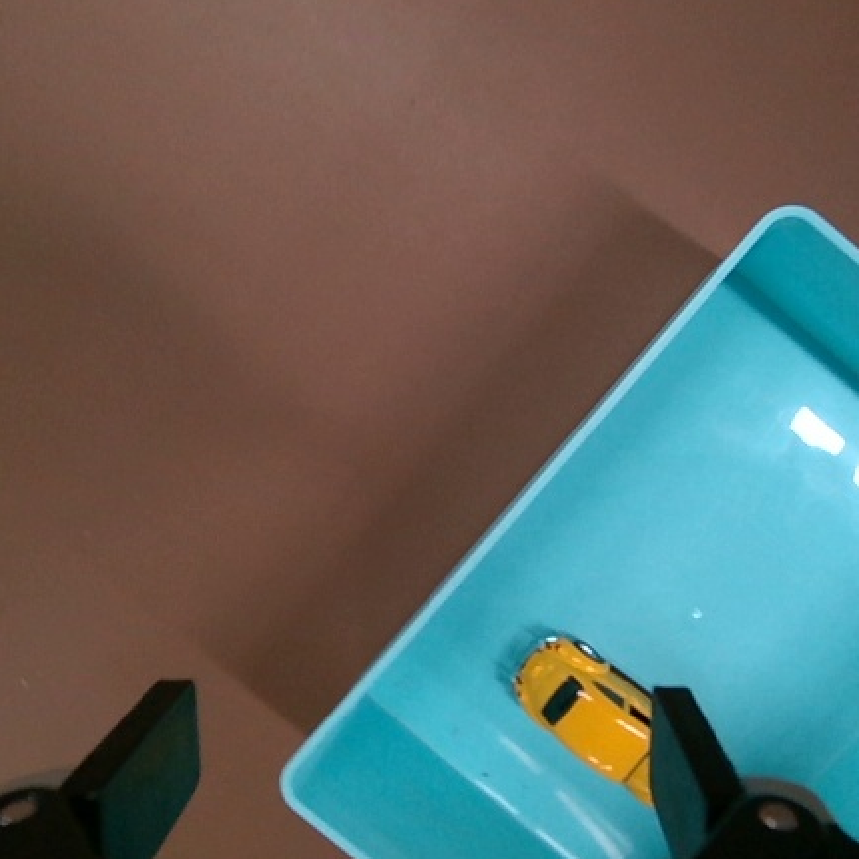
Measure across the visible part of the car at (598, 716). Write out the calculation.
Actual span ≈ 4.6 cm
Endpoints: (572, 751), (627, 678)
Span in the image = √((627 - 572)² + (751 - 678)²) = 91 px
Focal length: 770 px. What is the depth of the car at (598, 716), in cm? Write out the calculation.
Depth = focal length × actual span / span in the image = 770 × 4.6 / 91 = 38.9 cm
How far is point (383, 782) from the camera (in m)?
0.376
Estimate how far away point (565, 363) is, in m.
0.400
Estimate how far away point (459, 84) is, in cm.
38.9
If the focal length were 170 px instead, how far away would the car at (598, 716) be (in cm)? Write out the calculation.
Depth = focal length × actual span / span in the image = 170 × 4.6 / 91 = 8.6 cm
